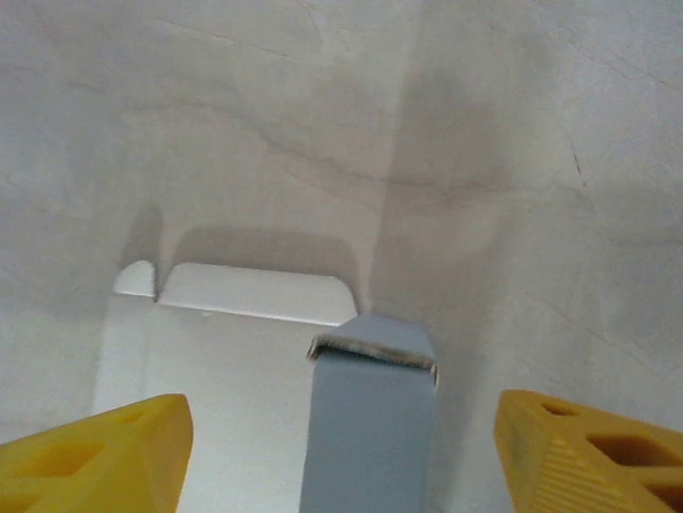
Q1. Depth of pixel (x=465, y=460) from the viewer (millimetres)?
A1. 216 mm, roughly.

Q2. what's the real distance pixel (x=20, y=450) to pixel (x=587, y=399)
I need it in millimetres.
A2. roughly 227 mm

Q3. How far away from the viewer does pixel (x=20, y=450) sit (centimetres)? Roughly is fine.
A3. Looks like 7 cm.

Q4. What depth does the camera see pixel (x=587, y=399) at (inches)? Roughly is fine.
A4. The depth is 8 in.

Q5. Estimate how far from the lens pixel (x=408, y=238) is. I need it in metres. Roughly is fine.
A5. The camera is 0.23 m from pixel (x=408, y=238).

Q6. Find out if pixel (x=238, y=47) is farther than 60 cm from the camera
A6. No

